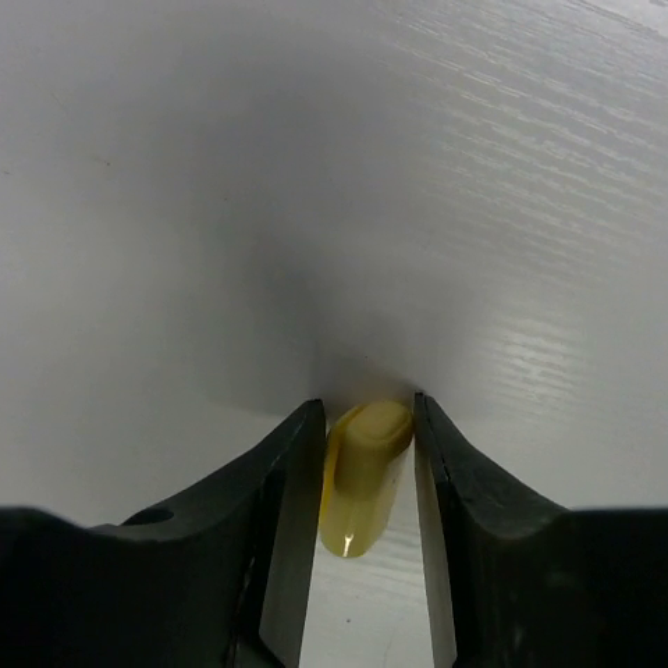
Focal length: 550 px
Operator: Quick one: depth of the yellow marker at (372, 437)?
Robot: 0.136m.
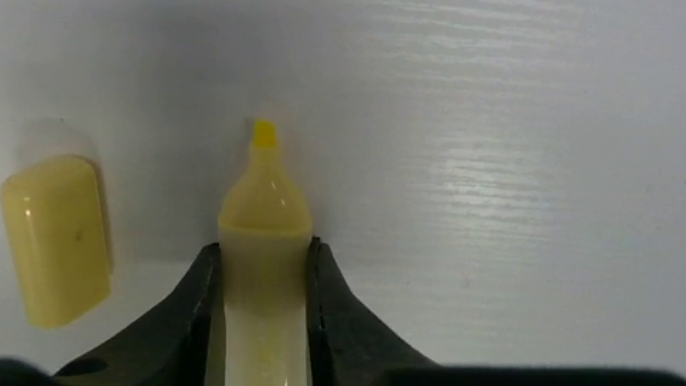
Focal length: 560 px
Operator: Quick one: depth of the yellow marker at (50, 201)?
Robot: 0.130m.
